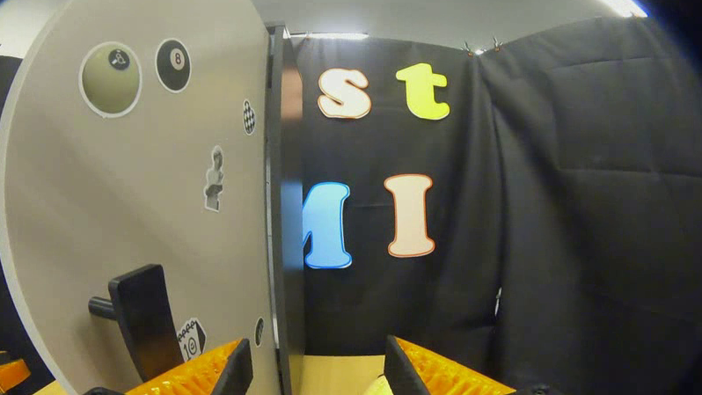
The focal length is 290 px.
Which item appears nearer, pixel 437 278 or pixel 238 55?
pixel 238 55

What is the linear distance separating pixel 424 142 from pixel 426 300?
0.606m

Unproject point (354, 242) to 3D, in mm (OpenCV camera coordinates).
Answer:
(14, 160, 878)

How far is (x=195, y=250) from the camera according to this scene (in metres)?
0.186

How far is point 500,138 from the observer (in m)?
0.866

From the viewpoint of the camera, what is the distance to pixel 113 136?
4.11 inches

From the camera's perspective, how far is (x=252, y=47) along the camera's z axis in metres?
0.301

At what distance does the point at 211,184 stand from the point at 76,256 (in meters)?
0.147

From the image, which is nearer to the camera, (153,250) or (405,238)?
(153,250)

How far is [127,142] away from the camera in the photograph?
4.55 inches

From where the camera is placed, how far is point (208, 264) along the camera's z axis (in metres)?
0.204

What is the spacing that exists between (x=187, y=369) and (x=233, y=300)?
173mm

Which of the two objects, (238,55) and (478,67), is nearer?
(238,55)

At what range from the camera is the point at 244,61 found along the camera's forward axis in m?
0.280

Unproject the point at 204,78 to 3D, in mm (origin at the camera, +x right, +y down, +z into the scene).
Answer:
(-120, -120, 199)

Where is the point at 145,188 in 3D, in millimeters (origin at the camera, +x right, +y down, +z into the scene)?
(-118, -9, 133)

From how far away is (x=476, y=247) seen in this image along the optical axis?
86.2 cm

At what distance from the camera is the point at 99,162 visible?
3.75 inches

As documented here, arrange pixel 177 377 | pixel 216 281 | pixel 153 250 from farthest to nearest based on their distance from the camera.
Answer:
pixel 216 281 > pixel 153 250 > pixel 177 377

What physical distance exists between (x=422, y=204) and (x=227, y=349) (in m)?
0.856

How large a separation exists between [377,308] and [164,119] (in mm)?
886

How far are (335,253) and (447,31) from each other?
1.168 m

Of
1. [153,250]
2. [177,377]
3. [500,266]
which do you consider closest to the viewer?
[177,377]
